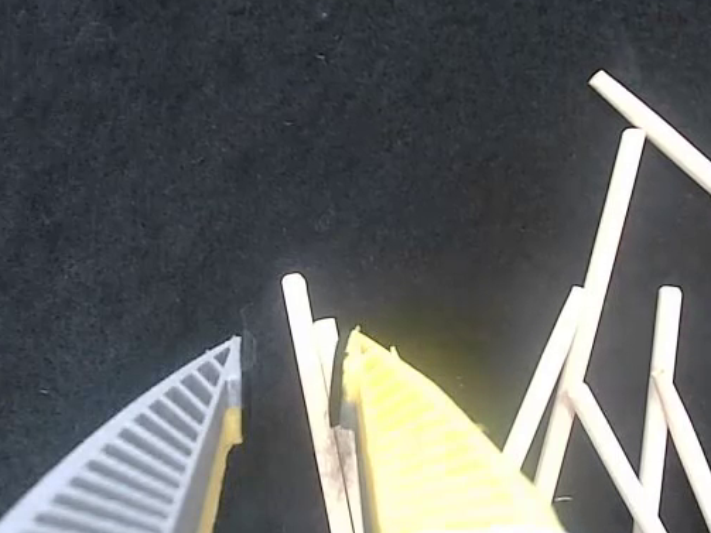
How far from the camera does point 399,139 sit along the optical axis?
16.5 cm

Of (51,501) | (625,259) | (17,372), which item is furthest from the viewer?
(625,259)

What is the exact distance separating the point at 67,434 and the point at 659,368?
0.154m

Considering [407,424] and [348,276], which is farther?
[348,276]

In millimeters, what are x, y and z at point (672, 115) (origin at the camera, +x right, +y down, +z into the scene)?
(85, -41, 179)

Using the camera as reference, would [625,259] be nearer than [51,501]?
No

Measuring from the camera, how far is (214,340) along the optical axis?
156 mm

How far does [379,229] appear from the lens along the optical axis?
0.540ft

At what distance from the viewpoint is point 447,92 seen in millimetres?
167

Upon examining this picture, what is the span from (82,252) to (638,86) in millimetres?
150

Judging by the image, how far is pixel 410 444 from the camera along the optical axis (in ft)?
0.330

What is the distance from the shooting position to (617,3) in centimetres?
17.6

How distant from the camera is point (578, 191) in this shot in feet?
0.573

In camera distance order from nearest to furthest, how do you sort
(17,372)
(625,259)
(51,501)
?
1. (51,501)
2. (17,372)
3. (625,259)

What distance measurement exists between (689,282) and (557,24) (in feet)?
0.255

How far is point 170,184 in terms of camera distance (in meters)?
0.154

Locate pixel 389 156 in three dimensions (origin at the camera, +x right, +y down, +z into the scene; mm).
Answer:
(9, -28, 165)

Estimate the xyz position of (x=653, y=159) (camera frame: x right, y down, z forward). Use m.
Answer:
(0.080, -0.029, 0.178)

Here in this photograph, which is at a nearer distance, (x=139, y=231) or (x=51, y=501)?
(x=51, y=501)

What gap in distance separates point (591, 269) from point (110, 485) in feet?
0.437

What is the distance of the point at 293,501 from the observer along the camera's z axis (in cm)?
16.1

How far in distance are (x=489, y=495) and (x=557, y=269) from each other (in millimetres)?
96

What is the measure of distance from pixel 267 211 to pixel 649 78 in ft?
0.355
